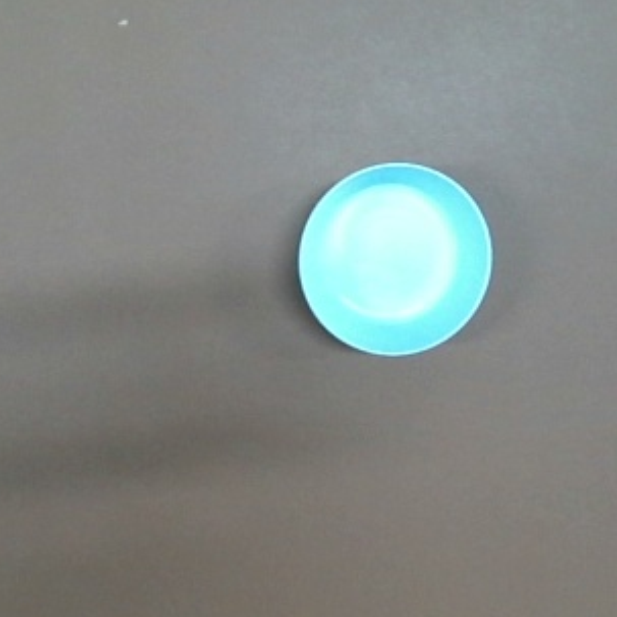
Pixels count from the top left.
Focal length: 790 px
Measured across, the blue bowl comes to 123 millimetres.
